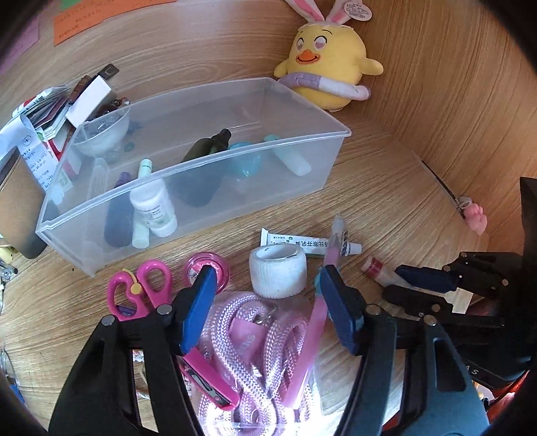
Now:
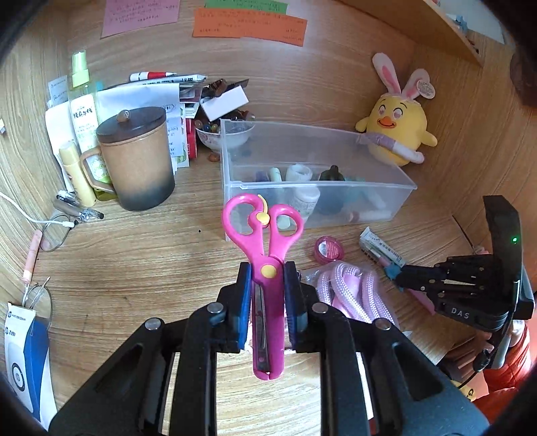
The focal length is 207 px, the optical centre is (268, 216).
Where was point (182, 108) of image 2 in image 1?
[40, 132]
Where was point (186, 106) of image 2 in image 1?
[44, 127]
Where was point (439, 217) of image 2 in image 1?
[404, 165]
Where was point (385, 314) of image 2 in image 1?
[292, 377]
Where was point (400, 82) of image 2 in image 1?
[323, 10]
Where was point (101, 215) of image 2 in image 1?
[16, 270]
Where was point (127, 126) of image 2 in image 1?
out of view
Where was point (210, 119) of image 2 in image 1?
[76, 127]
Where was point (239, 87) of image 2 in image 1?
[99, 78]
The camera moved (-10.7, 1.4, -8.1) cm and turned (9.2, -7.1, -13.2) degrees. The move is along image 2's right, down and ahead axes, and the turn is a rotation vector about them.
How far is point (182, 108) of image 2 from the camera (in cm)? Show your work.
Match in image 1: (40, 132)
Lens distortion: too large to triangulate
Depth by eye ≈ 24.3 cm
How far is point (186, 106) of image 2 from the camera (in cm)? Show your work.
Match in image 1: (44, 127)
Lens distortion: too large to triangulate
Depth by eye ≈ 24.9 cm
